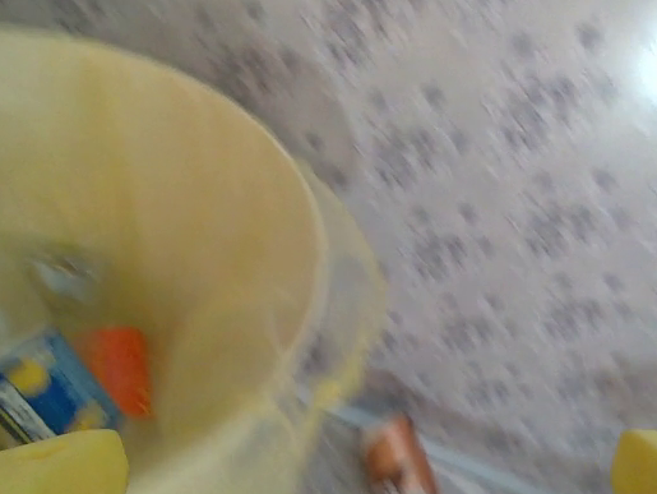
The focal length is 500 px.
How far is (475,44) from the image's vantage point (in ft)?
0.896

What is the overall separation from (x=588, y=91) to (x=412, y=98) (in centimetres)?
9.8

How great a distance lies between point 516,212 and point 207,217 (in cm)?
20.3

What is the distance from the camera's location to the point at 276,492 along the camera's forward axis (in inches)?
7.81

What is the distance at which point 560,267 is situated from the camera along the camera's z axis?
0.348 m

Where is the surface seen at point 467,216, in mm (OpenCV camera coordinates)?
(97, -21, 345)

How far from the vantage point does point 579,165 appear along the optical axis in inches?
11.67

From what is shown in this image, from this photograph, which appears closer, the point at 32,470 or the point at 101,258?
the point at 32,470

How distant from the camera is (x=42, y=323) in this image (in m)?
0.385

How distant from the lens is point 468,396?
473 mm

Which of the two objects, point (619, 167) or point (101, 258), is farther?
point (101, 258)

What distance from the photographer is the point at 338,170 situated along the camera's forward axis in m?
0.353

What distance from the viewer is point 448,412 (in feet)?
1.640

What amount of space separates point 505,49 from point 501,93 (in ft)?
0.082

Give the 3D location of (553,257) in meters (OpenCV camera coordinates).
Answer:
(0.159, 0.007, 0.344)

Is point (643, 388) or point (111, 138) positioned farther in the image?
point (643, 388)

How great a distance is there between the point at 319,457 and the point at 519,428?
0.202 m

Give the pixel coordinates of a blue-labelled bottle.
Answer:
(37, 398)
